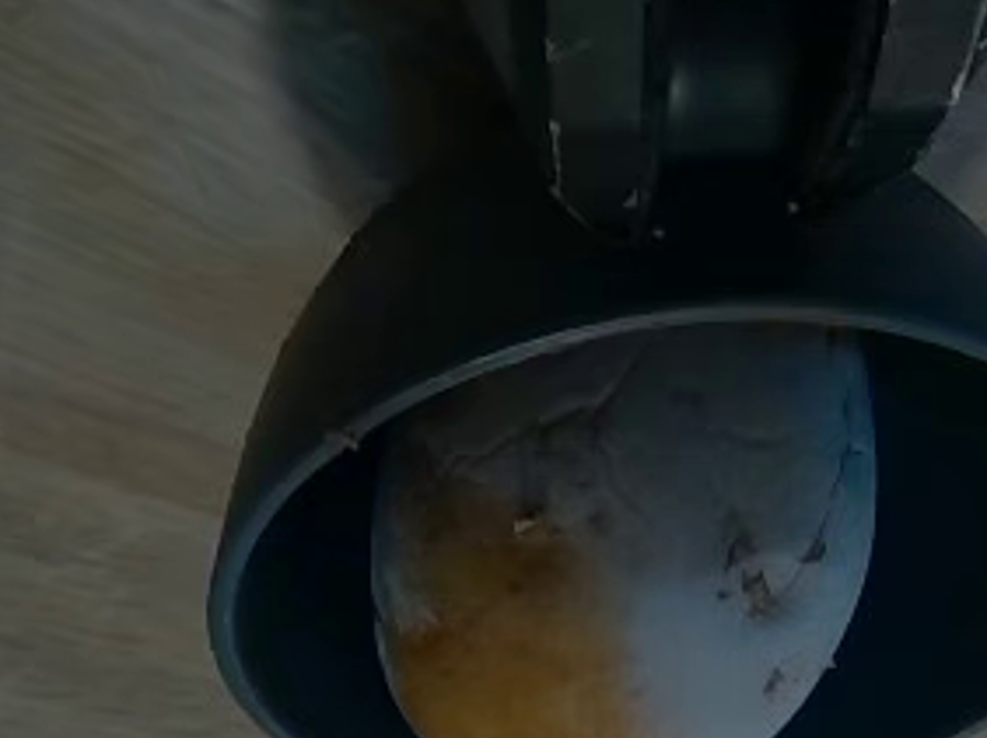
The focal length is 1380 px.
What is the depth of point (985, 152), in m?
0.170
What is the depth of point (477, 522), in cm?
12.9
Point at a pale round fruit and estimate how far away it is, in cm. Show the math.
Location: (621, 529)
Opposite edges: (372, 561), (866, 561)
Size in the image = 866 - 372 = 494 px
Actual size ~ 5.0 cm
Distance from the camera = focal length * actual size / size in the image = 1380 * 5.0 / 494 = 14.0 cm
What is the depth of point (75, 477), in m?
0.206
